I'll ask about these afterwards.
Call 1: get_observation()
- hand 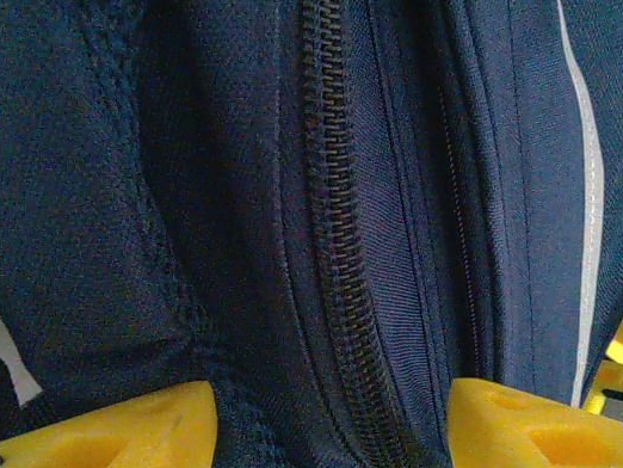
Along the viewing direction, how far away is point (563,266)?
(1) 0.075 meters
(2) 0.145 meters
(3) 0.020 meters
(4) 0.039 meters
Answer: (2) 0.145 meters
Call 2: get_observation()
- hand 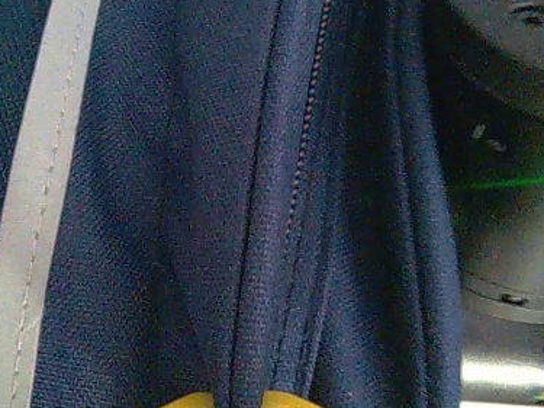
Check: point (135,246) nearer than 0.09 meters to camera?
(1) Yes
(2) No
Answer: (2) No
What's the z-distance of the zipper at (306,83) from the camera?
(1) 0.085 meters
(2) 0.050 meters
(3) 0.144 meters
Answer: (1) 0.085 meters
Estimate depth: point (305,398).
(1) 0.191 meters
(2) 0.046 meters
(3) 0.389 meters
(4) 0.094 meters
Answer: (4) 0.094 meters
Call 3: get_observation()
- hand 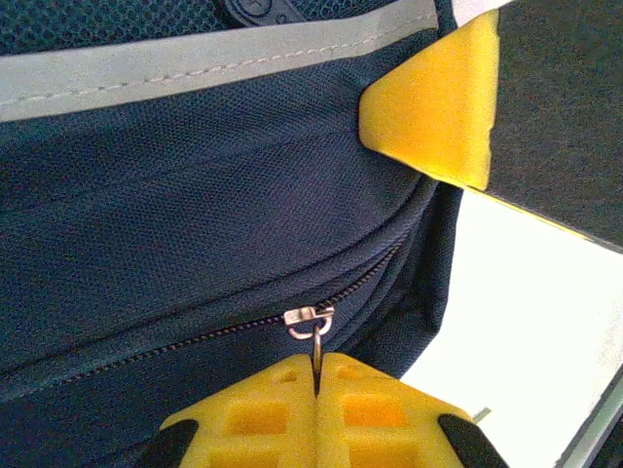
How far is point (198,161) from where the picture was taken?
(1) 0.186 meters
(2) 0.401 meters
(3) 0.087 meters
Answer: (3) 0.087 meters
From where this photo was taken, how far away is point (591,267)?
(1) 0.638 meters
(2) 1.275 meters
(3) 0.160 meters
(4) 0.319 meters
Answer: (4) 0.319 meters
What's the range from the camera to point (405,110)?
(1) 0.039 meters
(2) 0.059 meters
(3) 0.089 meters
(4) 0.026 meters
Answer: (3) 0.089 meters
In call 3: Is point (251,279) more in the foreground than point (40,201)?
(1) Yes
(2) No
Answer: (2) No
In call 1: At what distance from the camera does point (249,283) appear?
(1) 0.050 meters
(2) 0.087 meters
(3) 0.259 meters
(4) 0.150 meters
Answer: (2) 0.087 meters
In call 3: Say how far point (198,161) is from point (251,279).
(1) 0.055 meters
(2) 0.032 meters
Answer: (2) 0.032 meters
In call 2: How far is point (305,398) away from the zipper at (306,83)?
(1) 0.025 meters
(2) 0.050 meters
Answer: (2) 0.050 meters
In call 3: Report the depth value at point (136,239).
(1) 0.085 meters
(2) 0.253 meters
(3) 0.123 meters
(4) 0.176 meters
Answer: (1) 0.085 meters
